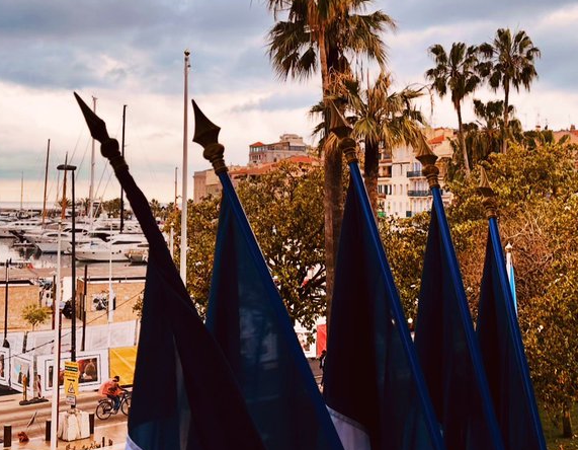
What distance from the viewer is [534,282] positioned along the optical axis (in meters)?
22.8

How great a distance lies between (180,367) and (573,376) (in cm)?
1400

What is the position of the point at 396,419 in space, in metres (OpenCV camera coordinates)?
(0.84, 1.49, 6.25)

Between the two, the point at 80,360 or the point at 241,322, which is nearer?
the point at 241,322

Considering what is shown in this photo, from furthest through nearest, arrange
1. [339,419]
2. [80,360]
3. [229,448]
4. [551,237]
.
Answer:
[80,360], [551,237], [339,419], [229,448]

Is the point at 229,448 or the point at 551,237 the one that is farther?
the point at 551,237

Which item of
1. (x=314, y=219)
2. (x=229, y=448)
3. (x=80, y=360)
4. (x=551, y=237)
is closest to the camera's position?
(x=229, y=448)

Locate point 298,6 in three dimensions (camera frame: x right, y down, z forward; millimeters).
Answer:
(244, -5686, 20505)

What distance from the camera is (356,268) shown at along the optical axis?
6.64 metres

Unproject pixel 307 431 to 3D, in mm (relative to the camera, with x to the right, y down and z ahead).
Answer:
(135, 1344, 5399)

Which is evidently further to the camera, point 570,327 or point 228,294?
point 570,327

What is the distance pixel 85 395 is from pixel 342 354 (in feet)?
99.1

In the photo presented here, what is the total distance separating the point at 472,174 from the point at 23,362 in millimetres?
20321

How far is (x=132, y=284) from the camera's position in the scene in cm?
7503

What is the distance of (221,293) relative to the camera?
18.8 feet

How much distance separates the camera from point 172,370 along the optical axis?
17.0 ft

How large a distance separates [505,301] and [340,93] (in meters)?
12.5

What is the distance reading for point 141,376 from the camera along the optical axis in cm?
522

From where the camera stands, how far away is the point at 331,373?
6.66 m

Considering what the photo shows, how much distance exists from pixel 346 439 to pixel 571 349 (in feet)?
39.1

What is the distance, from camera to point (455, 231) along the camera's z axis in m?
24.3

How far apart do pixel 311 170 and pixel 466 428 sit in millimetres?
24718

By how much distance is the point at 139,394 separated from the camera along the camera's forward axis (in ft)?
17.1
